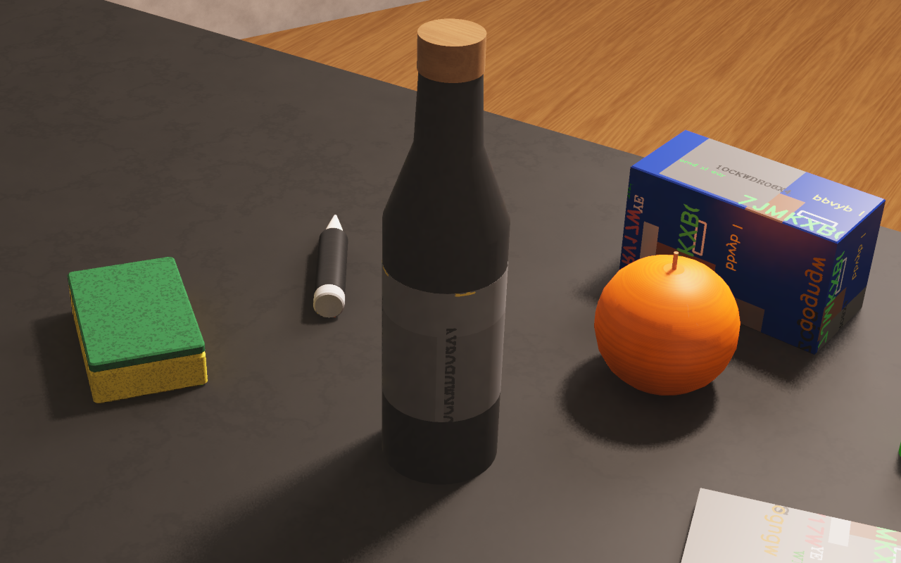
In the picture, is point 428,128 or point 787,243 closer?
point 428,128

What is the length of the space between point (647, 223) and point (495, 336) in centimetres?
20.6

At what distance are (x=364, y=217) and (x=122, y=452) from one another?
0.875 ft

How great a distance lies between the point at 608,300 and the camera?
0.768 m

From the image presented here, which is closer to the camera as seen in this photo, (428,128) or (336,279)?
(428,128)

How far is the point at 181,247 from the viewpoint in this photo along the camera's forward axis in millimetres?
904

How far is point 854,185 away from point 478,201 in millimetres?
2340

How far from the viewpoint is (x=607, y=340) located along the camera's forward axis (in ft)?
2.512

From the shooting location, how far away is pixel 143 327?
0.782 m

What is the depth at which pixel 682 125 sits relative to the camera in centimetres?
304.4

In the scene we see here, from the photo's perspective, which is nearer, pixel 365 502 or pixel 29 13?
pixel 365 502

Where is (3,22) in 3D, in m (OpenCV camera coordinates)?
(-0.370, -0.215, 1.191)

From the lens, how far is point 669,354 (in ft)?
2.450

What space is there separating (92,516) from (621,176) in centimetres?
46.0

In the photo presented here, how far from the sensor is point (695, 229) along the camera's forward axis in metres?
0.840

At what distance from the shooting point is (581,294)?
34.30 inches

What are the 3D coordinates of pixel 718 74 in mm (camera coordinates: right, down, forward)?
(609, -471, 3266)
